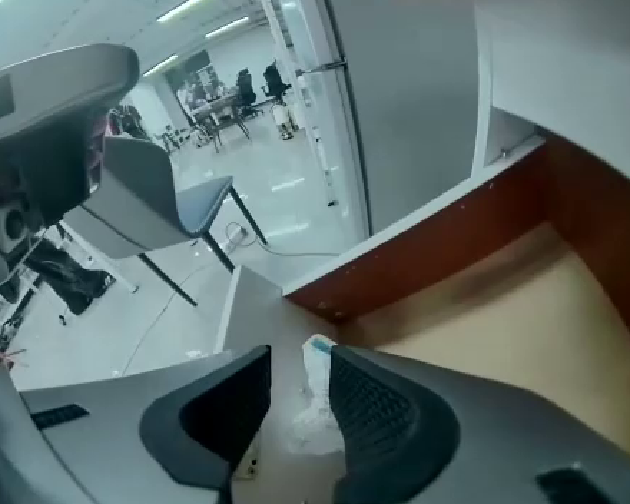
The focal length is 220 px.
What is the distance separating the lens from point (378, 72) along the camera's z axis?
36.0 centimetres

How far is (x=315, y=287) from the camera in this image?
211 mm

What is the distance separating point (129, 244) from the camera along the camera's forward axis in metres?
0.542

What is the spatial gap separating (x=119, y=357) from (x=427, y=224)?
1.466m

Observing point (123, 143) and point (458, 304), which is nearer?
point (458, 304)

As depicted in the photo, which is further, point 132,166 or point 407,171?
point 407,171

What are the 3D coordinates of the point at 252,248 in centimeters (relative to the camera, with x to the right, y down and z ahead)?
(-33.8, -1.8, 114.7)

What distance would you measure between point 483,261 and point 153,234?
0.699m

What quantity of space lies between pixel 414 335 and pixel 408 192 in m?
0.493

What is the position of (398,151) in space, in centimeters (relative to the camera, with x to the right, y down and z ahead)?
(21.2, -24.9, 49.4)

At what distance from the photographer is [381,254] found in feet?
0.592

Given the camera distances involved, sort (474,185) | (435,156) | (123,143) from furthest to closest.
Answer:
(435,156) → (123,143) → (474,185)

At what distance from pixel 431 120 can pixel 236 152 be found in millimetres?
2845

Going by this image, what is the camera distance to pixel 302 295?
0.726ft

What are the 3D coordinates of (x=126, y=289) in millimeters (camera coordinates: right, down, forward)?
(-1347, 292, 1239)

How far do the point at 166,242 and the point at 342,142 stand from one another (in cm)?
55.3

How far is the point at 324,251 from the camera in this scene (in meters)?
0.982

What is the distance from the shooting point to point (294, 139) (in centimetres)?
226.9

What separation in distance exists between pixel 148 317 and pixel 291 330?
48.59 inches

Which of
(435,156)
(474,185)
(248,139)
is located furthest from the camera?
(248,139)

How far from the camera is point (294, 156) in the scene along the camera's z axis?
189.3 centimetres

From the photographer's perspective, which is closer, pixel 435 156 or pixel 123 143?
pixel 123 143

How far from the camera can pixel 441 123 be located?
449 mm
